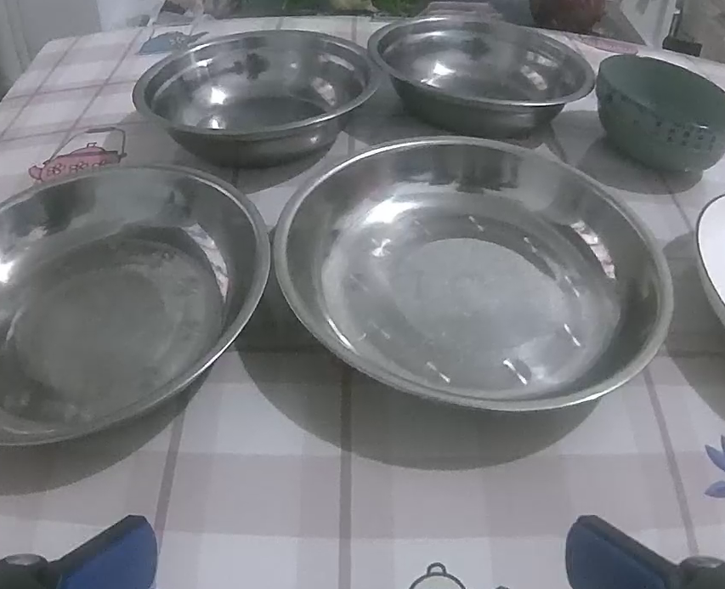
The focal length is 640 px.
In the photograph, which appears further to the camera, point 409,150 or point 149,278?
point 409,150

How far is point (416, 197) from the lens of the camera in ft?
1.225

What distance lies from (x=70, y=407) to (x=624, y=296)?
0.914 feet

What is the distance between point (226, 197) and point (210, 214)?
1.3 centimetres

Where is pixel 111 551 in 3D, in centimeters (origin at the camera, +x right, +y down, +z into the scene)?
(-4.9, 4.8, 10.8)

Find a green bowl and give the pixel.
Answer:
(669, 111)

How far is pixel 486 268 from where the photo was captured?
13.42 inches

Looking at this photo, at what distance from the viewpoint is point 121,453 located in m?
0.256

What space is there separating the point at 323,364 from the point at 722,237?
0.250 m

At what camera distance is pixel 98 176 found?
0.339 meters

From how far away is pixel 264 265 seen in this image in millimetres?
291

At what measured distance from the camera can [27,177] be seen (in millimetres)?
415

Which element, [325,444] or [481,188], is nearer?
[325,444]

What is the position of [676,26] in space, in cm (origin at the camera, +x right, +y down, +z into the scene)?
(107.2, -96.0, 187.5)

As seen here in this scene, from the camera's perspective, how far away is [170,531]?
0.757 feet

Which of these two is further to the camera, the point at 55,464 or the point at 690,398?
the point at 690,398

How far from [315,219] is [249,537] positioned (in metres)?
0.170

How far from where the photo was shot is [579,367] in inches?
11.50
